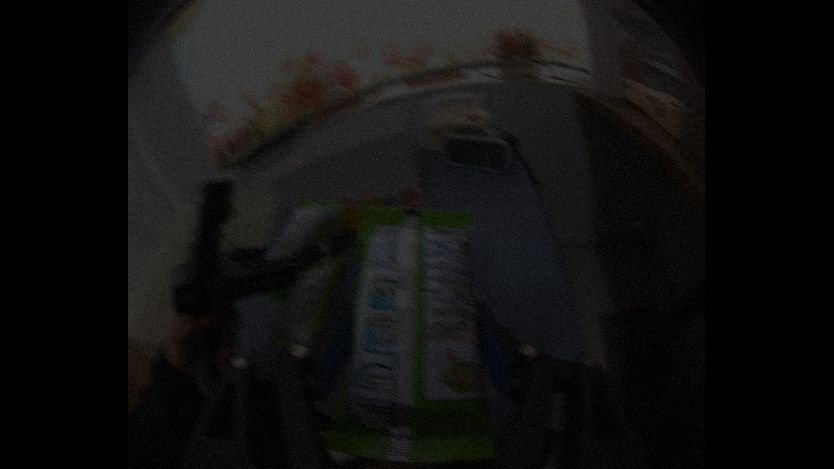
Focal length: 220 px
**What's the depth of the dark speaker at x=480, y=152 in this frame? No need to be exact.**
35 centimetres

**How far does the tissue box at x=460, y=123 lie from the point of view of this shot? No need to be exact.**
39 centimetres

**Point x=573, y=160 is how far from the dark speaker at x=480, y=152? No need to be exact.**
48 centimetres

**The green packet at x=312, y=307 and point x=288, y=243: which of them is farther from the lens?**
the green packet at x=312, y=307

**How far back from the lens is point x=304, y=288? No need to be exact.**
28 centimetres

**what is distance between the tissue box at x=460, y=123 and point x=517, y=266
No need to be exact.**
31 centimetres

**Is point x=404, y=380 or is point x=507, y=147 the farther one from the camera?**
point x=507, y=147

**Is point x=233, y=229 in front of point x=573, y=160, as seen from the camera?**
no

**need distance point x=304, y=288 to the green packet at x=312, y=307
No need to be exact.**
4 centimetres

